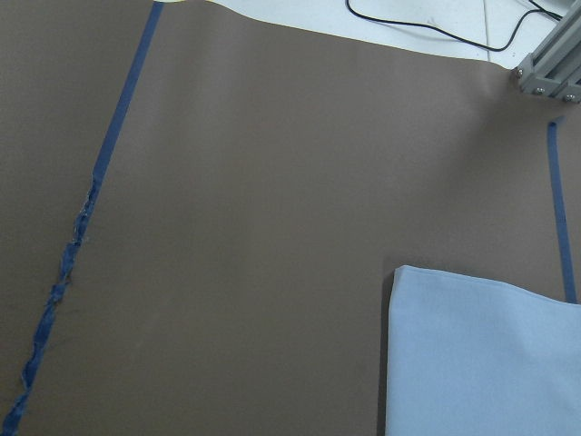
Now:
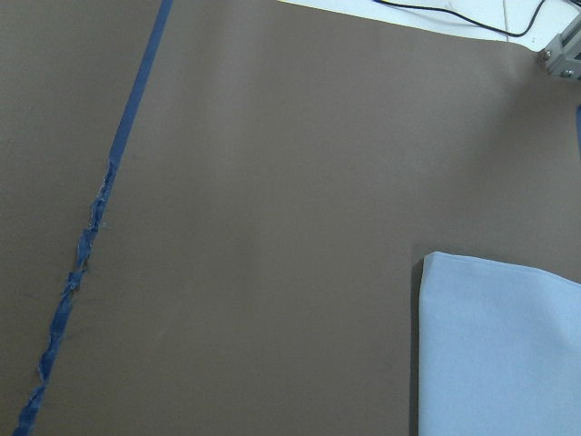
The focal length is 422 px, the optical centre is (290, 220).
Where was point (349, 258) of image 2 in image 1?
[322, 271]
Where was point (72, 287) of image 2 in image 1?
[55, 299]
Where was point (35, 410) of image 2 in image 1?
[19, 416]
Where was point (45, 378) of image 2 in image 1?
[29, 386]
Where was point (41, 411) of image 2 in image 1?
[24, 417]
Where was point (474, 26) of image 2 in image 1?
[455, 41]
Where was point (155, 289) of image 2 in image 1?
[135, 301]
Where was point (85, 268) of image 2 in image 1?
[68, 280]
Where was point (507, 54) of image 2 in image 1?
[481, 72]
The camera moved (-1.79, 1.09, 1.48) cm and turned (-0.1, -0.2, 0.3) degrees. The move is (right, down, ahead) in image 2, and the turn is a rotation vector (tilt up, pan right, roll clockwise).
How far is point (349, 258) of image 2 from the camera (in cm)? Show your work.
Same point in image 1: (322, 271)
Lens distortion: small
With the camera's turn undone = (322, 271) rotated by (0.1, 0.2, -0.3) degrees = (324, 270)
Disparity in x = 324 − 349 = -25 px
Pixels from centre = 324 − 290 = 34 px
Depth = (focal length × move right − pixels from centre × move ahead) / disparity = (422 × (-1.79) − 34 × 1.48) / (-25) = (-755.38 − 50.32) / (-25) = -805.7 / (-25) = 32.2 cm
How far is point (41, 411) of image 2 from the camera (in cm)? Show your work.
Same point in image 1: (24, 417)
Lens distortion: small
With the camera's turn undone = (24, 417) rotated by (0.1, 0.2, -0.3) degrees = (27, 417)
Disparity in x = 27 − 41 = -14 px
Pixels from centre = 27 − 290 = -263 px
Depth = (focal length × move right − pixels from centre × move ahead) / disparity = (422 × (-1.79) − (-263) × 1.48) / (-14) = (-755.38 − (-389.24)) / (-14) = -366.14 / (-14) = 26.2 cm
